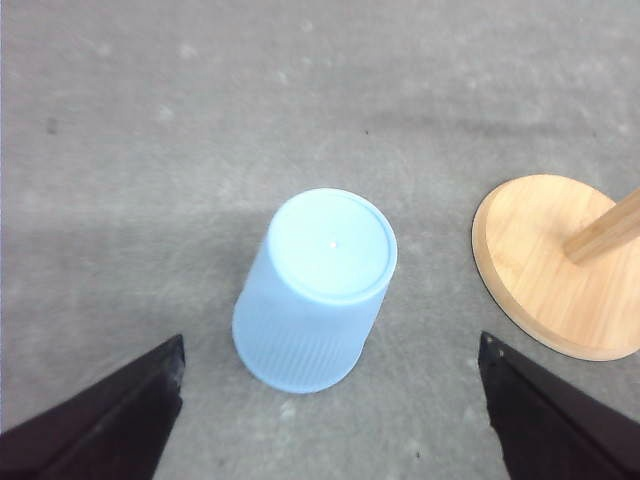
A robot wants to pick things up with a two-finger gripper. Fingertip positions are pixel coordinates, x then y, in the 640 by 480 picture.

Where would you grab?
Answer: [[238, 258], [394, 315]]

